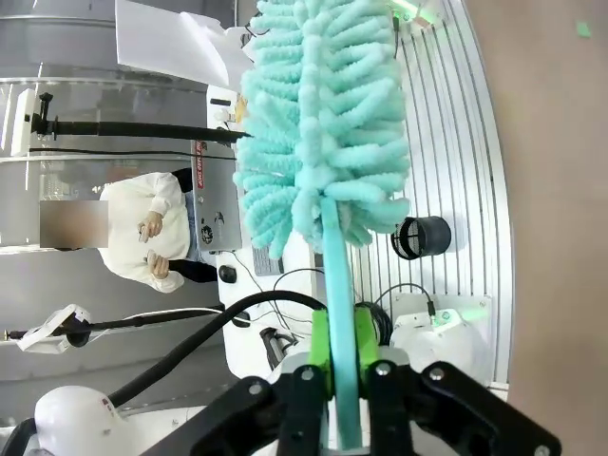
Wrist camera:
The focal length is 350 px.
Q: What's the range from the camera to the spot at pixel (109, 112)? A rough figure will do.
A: The camera is 82 inches from the spot at pixel (109, 112).
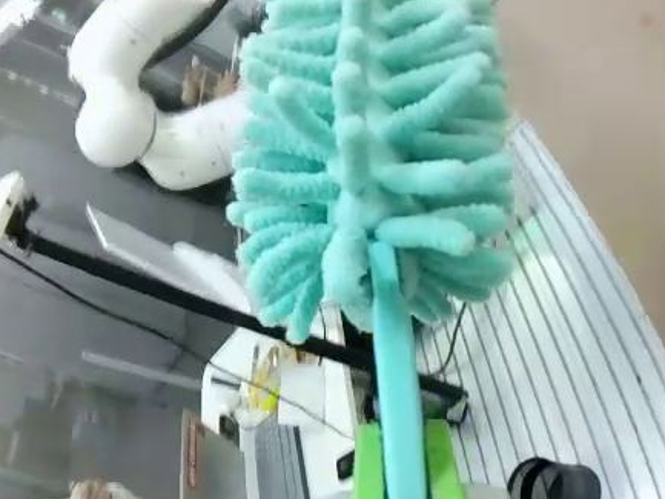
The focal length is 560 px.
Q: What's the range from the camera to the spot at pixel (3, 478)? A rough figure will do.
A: The camera is 73 inches from the spot at pixel (3, 478).
